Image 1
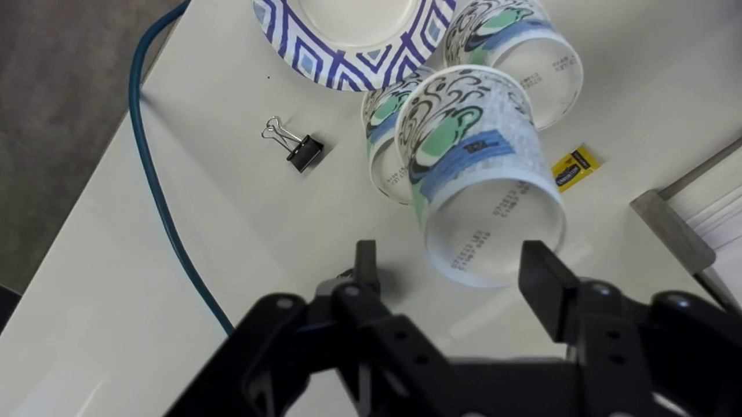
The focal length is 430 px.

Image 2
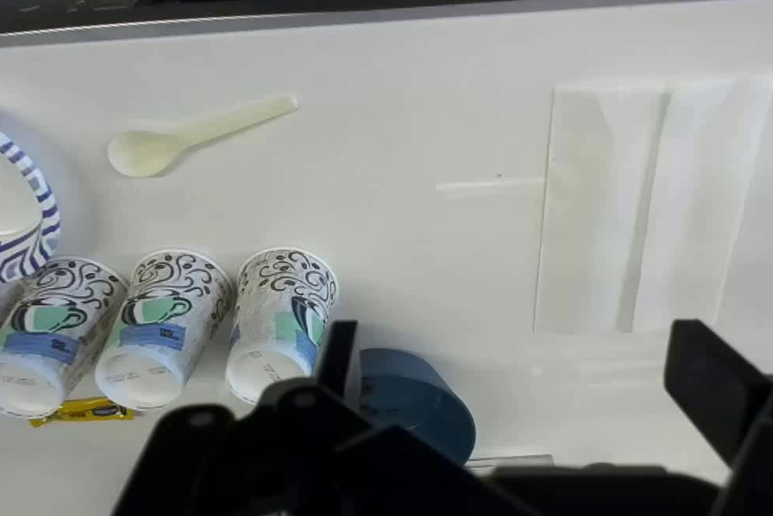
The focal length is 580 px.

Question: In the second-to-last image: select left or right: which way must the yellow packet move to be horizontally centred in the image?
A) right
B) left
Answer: B

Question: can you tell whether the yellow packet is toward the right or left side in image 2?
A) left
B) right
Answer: A

